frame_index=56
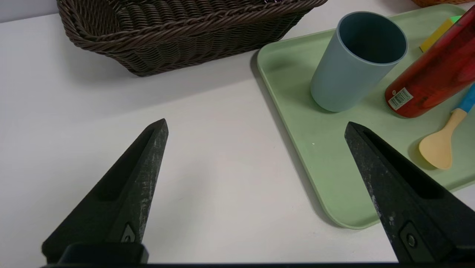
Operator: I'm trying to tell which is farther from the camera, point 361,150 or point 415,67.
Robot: point 415,67
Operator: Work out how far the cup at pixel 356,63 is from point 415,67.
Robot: around 102 mm
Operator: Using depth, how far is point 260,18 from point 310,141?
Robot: around 155 mm
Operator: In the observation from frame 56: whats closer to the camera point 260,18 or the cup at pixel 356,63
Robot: the cup at pixel 356,63
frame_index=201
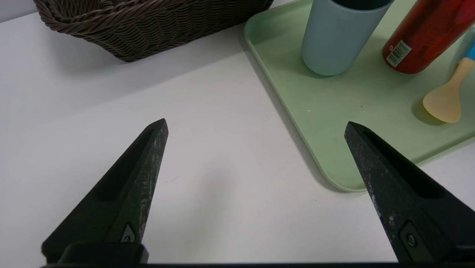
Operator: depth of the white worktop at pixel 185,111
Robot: around 294 mm
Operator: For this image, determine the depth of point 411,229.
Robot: around 75 mm
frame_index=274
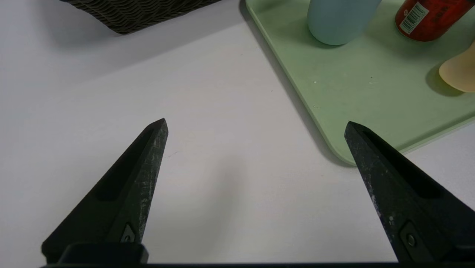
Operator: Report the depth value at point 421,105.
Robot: around 250 mm
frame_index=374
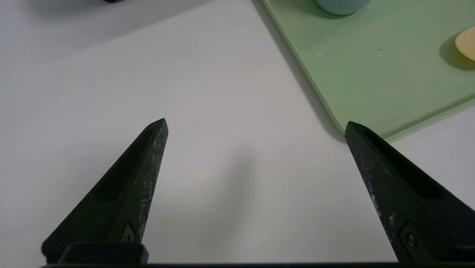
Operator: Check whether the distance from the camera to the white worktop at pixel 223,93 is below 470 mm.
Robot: yes
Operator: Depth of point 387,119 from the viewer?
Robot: around 221 mm
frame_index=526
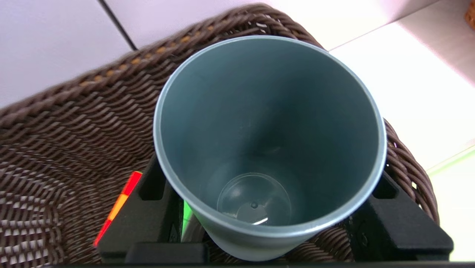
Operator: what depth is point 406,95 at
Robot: around 255 mm
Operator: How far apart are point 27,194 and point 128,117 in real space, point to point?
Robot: around 114 mm
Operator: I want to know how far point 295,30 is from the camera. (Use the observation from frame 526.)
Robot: around 173 mm
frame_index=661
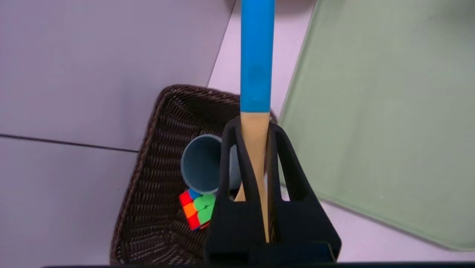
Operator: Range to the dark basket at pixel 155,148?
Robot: around 376 mm
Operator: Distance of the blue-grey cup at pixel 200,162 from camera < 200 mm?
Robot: no
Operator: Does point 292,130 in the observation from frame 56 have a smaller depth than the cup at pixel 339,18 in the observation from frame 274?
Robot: no
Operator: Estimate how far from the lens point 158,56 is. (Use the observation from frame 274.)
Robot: around 293 mm
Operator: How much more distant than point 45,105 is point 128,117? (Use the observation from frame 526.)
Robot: around 38 mm
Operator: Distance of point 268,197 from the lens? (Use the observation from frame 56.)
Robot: around 271 mm
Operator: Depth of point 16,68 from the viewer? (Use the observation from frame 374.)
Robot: around 260 mm
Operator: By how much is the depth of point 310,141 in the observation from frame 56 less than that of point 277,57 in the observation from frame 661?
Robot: 108 mm
